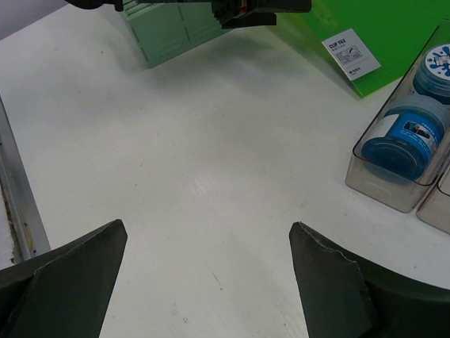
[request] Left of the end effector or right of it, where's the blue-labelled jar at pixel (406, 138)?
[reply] right
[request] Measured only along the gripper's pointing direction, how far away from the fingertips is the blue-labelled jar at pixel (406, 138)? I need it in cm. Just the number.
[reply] 15.4
